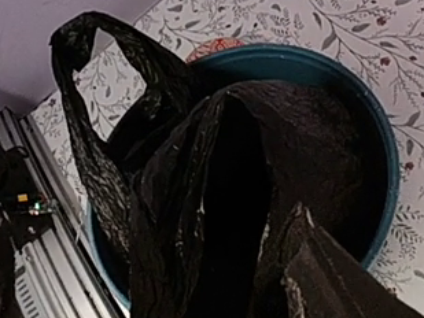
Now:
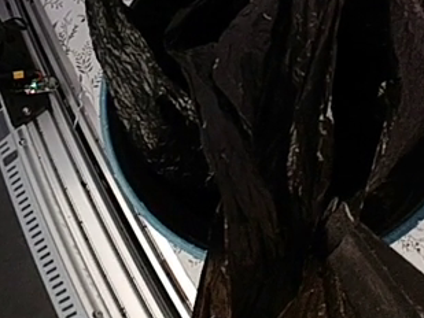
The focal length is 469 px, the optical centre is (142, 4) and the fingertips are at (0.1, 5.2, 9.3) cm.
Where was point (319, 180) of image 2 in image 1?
[195, 248]
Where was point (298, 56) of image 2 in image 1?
[193, 172]
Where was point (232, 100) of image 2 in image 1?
[147, 203]
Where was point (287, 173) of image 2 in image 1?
[175, 244]
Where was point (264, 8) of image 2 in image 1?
[174, 141]
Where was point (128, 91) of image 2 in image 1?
[107, 207]
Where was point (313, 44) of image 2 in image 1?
[198, 164]
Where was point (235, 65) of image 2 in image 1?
[151, 180]
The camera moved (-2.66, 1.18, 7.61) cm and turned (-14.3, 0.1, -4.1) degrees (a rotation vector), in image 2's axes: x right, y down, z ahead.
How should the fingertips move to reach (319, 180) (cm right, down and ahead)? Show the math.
Match in image 1: (195, 248)
Lens distortion: too large to triangulate
Depth by eye ≈ 10.1 cm
Right of the camera ≈ 4.2 cm
Down from the camera ≈ 4.2 cm
From the fingertips = (right, down, depth) - fingertips = (4.2, 4.2, 10.1) - (0.1, 5.2, 9.3) = (4.1, -1.0, 0.8) cm
Would closing now pinch that exact spot? maybe
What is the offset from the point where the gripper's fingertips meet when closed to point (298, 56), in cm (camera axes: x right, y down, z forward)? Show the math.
Match in image 1: (193, 172)
Lens distortion: significant, but it mostly cancels in the depth
Corrected for the turn = (193, 172) rotated by (14.3, -0.1, 4.1) degrees = (182, 51)
Shift in x = 182 - 298 = -116 px
Pixels from centre = 182 - 142 = 40 px
Depth = (focal length · move right - pixels from centre · move ahead) / shift = (469 · (-2.66) - 40 · 7.61) / (-116) = (-1247.54 - 304.4) / (-116) = -1551.94 / (-116) = 13.4 cm
Right of the camera ≈ 4.7 cm
Down from the camera ≈ 1.6 cm
From the fingertips = (right, down, depth) - fingertips = (4.7, 1.6, 13.4) - (0.1, 5.2, 9.3) = (4.6, -3.6, 4.1) cm
Would closing now pinch that exact spot? no
